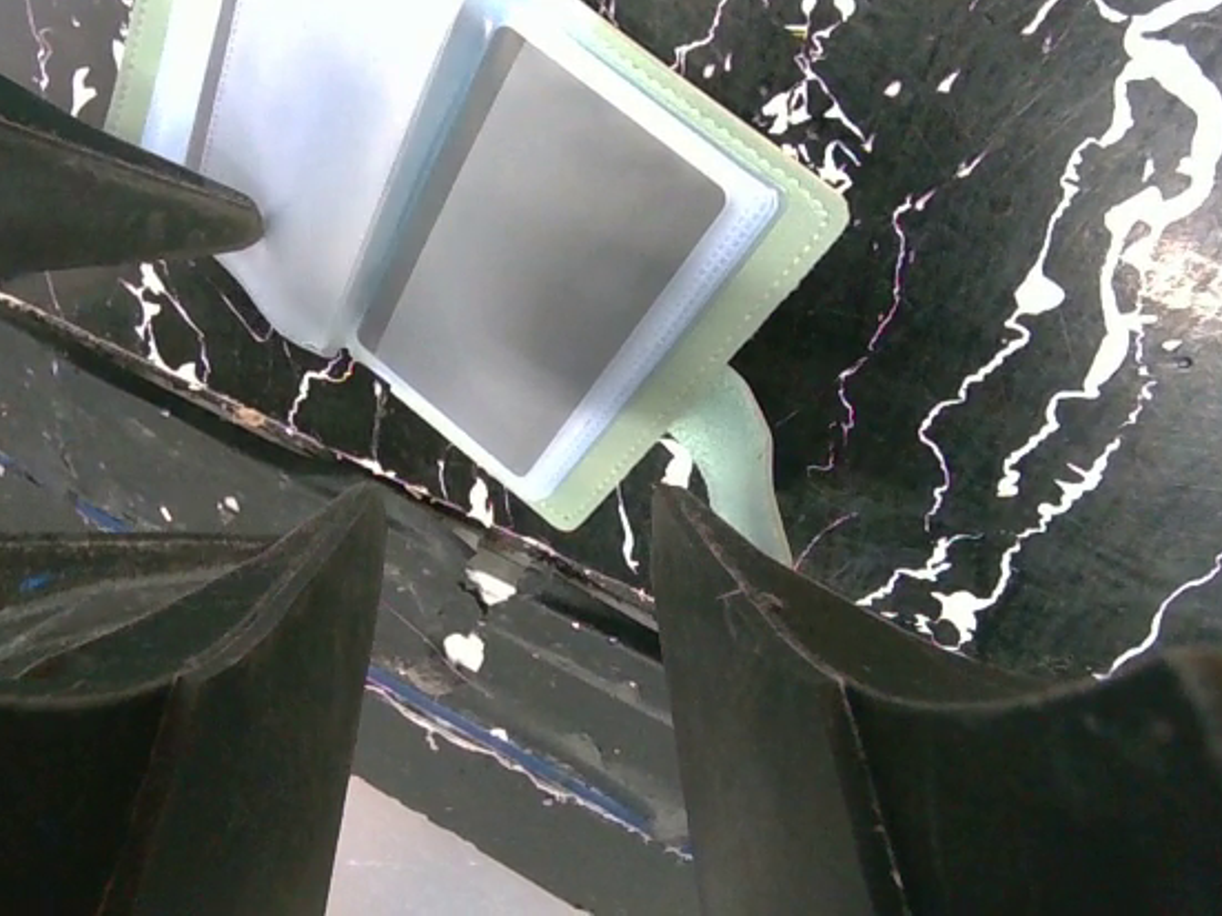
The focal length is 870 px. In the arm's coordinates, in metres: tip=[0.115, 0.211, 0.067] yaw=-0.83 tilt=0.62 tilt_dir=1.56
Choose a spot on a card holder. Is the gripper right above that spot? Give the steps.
Card holder: pixel (369, 96)
Going straight down, the gripper lands at: (621, 395)
Error right in the image ≈ -0.055 m
Error up in the image ≈ 0.060 m
Image right, in the arm's axes = (cos(yaw), sin(yaw)) = (cos(-0.83), sin(-0.83)) = (0.675, -0.738)
Image up, in the arm's axes = (-sin(yaw), cos(yaw)) = (0.738, 0.675)
Move = error right · image right + error up · image up = -0.055 · (0.675, -0.738) + 0.060 · (0.738, 0.675) = (0.007, 0.081) m
New position = tip + move = (0.115, 0.211) + (0.007, 0.081) = (0.122, 0.292) m
Distance to move = √(0.007² + 0.081²) = 0.081 m
Lined up (within 0.02 m)? 0.081 ≥ 0.02, so no
